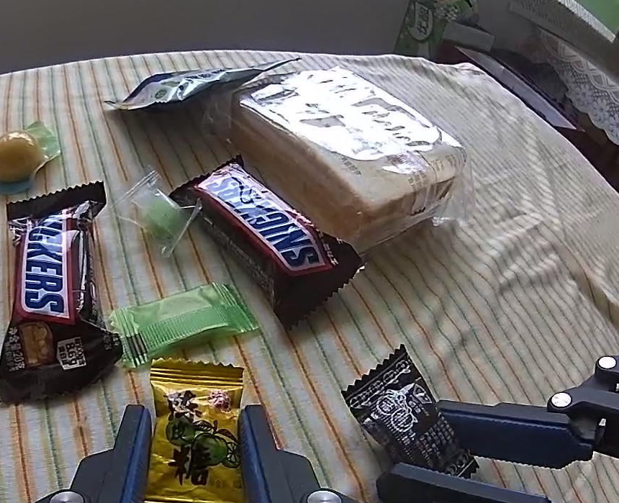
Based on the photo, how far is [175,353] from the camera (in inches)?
5.26

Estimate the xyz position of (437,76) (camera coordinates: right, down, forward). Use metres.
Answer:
(0.137, -0.175, 0.413)

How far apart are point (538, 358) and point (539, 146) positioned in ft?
0.859

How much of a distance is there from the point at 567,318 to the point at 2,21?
2.476 ft

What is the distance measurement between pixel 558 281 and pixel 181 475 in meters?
0.227

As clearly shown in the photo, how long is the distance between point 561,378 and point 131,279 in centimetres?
19.4

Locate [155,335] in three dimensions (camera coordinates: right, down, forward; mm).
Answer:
(-49, 27, 133)

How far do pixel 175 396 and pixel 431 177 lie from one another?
0.463ft

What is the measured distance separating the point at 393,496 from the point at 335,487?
18 millimetres

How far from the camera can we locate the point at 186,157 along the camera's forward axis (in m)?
0.210

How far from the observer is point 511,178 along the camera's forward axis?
0.311 meters

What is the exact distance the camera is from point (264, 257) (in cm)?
15.4

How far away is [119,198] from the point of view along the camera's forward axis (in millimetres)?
178

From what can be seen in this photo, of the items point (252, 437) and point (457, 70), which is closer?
point (252, 437)

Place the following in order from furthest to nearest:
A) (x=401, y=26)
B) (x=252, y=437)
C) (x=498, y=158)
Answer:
1. (x=401, y=26)
2. (x=498, y=158)
3. (x=252, y=437)

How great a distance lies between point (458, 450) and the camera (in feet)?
0.418

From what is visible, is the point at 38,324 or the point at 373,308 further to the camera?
the point at 373,308

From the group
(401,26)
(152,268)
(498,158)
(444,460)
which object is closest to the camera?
(444,460)

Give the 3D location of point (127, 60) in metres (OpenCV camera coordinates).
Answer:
(-0.119, -0.138, 0.273)

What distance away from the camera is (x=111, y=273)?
0.151 metres

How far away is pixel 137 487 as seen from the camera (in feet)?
0.262

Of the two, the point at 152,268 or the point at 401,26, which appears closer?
the point at 152,268

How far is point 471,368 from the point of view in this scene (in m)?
0.168
